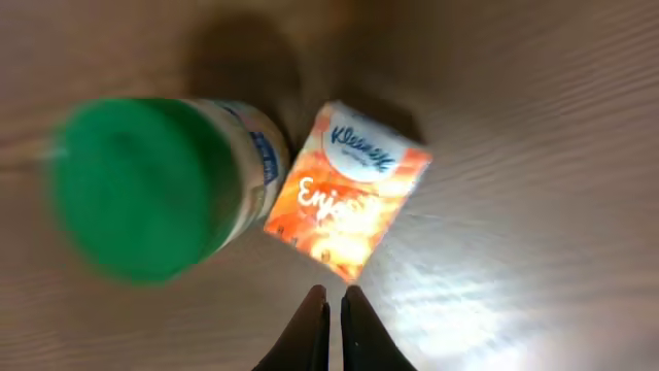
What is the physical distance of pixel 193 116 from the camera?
0.11 meters

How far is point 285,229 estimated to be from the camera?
158 millimetres

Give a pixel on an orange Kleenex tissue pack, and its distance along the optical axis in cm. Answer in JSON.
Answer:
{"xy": [345, 194], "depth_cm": 14.7}

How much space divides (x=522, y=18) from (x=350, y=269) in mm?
137

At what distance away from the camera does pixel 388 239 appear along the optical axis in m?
0.18

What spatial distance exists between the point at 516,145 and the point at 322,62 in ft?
0.34

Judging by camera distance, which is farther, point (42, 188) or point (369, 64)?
point (42, 188)

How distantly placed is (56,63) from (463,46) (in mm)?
237

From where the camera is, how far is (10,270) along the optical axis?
25.2 cm

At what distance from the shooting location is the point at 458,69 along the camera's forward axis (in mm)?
156

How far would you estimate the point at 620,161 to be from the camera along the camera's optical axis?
0.489ft

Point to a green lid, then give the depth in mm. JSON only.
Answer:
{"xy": [135, 186], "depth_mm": 107}

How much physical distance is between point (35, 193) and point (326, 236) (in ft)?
0.72

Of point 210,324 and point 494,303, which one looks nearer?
point 494,303

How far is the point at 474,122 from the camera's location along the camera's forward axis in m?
0.16

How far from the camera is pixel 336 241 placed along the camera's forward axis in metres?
0.16

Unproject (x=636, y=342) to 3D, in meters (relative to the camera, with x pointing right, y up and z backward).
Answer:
(0.151, -0.077, -0.164)

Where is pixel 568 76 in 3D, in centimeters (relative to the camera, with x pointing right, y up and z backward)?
(10.5, 4.8, -14.6)

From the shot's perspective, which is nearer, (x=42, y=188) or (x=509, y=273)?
(x=509, y=273)
